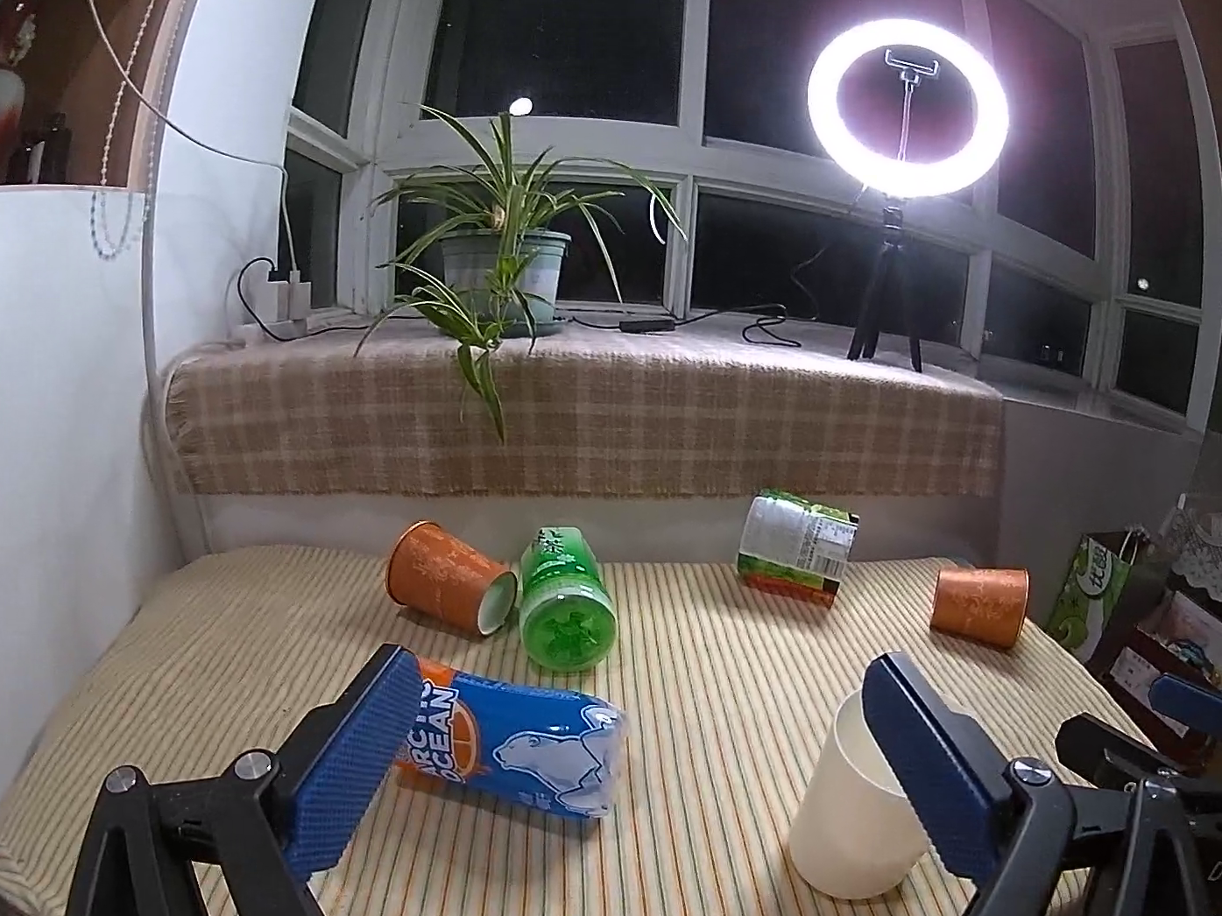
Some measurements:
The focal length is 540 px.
<question>What distance is the green bottle at pixel (564, 617) from the camera at, in centimetres? Roughly is fine.</question>
<answer>34 cm</answer>
<question>Looking at the green bottle at pixel (564, 617), how wide is it, in centimetres? Roughly is fine.</question>
<answer>6 cm</answer>
<question>Camera distance of the plain white cup at pixel (856, 830), in centimetres? Roughly is fine.</question>
<answer>18 cm</answer>
<question>What is the distance between the plain white cup at pixel (856, 830) and the green bottle at pixel (564, 617), measured point to point, in centimetres? Roughly is fine.</question>
<answer>22 cm</answer>
